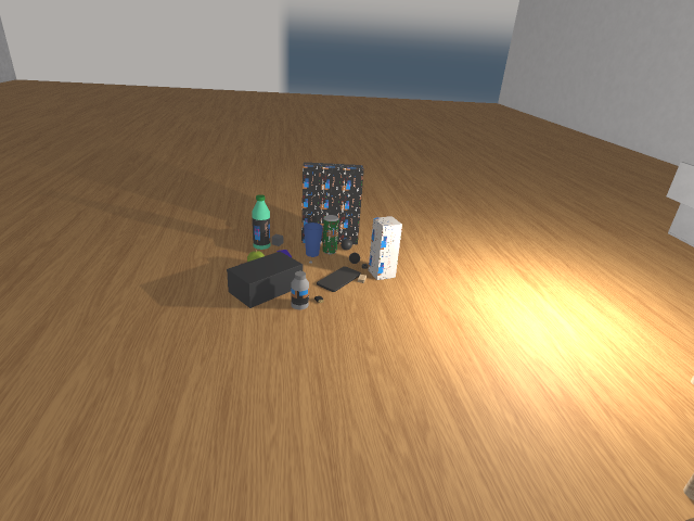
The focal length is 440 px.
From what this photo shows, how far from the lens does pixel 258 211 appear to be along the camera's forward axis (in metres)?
1.530

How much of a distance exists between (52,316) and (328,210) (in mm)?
896

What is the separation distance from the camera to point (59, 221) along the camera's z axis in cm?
168.9

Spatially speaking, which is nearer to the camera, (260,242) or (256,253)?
(256,253)

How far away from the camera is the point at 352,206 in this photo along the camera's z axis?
63.14 inches

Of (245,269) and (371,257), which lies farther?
(371,257)

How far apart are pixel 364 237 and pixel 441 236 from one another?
32.2cm

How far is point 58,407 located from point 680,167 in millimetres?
2265

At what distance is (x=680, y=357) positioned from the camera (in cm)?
118.0

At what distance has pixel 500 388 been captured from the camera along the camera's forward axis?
3.385ft

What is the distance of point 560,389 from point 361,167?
0.930 meters

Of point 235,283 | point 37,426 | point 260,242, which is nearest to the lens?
point 37,426

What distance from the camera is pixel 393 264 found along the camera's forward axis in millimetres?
1440

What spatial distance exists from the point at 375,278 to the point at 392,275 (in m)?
0.056

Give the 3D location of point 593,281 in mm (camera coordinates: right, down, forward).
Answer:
(857, 73, 1535)

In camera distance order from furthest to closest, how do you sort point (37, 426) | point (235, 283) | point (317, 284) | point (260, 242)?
1. point (260, 242)
2. point (317, 284)
3. point (235, 283)
4. point (37, 426)

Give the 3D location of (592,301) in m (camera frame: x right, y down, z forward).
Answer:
(0.787, 0.130, 1.415)

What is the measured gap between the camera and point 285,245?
163.1cm

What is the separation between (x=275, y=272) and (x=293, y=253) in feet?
0.989

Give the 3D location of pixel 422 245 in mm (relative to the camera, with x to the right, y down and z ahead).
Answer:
(291, -57, 1707)

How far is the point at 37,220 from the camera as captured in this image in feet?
5.529

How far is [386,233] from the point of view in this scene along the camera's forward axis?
1375 millimetres

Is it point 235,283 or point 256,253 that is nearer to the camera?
point 235,283
